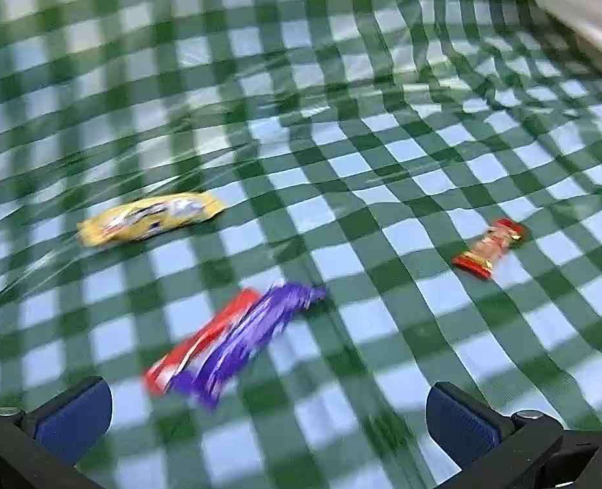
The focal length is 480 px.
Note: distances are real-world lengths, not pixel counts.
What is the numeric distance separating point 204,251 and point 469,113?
0.317 meters

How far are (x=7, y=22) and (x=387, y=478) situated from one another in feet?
1.694

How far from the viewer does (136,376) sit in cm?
29.9

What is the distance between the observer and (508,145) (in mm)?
446

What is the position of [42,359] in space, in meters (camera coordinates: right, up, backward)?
(-0.188, -0.083, -0.312)

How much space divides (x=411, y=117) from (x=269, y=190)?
0.601ft

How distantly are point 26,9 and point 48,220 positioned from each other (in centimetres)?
22.2

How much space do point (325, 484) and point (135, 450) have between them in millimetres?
115

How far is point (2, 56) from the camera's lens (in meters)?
0.402

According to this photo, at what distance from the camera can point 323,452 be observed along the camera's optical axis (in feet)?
0.824

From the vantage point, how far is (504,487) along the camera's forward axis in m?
0.064

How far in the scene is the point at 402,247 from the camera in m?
0.360

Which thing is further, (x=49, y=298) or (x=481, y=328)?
(x=49, y=298)

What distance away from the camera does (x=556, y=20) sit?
618 mm

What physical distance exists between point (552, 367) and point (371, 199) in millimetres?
202

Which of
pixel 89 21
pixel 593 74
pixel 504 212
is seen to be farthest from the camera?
pixel 593 74

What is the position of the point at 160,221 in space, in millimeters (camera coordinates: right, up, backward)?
(-113, 20, -384)

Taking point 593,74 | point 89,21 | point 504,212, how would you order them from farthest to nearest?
point 593,74 → point 89,21 → point 504,212

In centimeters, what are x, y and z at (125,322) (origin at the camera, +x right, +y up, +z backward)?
(-12.7, -5.6, -33.3)

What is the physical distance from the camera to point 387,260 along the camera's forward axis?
35.3cm

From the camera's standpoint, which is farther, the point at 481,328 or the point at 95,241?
the point at 95,241

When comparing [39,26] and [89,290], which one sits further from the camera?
[39,26]

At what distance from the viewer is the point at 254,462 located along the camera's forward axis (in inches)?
9.87
